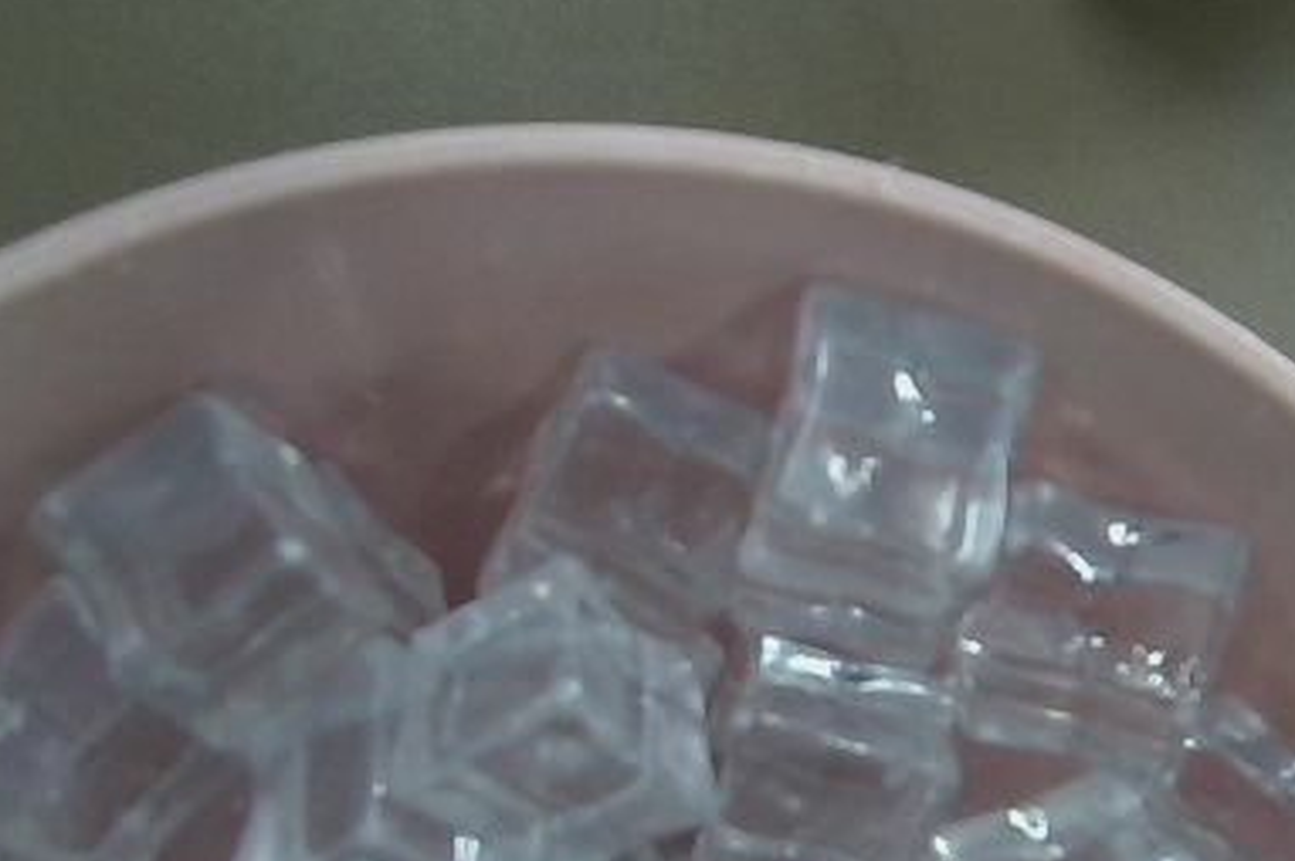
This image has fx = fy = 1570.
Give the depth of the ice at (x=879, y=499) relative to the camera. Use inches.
6.0 inches
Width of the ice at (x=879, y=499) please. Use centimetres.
2.3 centimetres
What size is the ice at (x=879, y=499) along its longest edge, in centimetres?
3.4 centimetres
